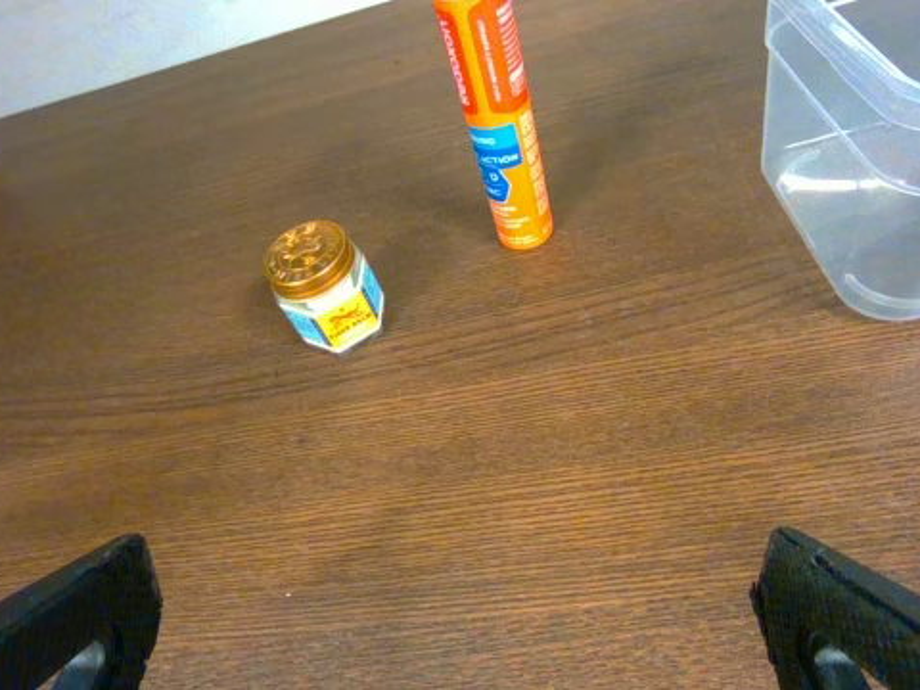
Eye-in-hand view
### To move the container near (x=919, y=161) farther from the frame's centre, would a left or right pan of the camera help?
left

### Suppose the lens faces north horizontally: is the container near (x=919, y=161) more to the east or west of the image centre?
east

